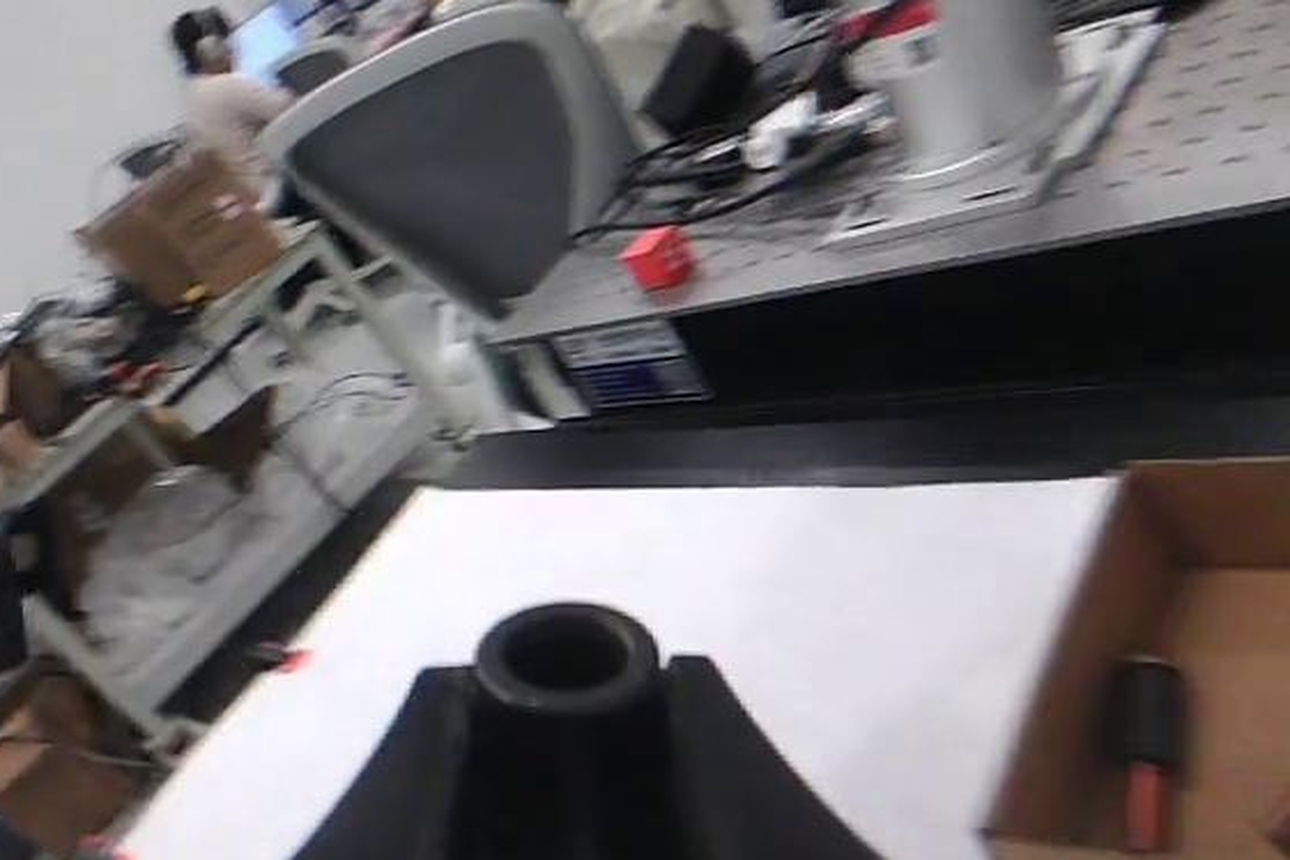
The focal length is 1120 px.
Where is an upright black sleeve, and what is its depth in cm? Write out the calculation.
Pixel: (559, 785)
Opposite edges: (480, 792), (664, 785)
Apparent span = √((664 − 480)² + (792 − 785)²) = 184 px
Actual span ≈ 1.7 cm
Distance = focal length × actual span ÷ apparent span = 1120 × 1.7 ÷ 184 = 10.3 cm
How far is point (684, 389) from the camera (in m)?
0.79
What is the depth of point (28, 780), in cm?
235.5
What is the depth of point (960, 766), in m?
0.41
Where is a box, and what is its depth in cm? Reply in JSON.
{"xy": [1233, 635], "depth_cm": 39.4}
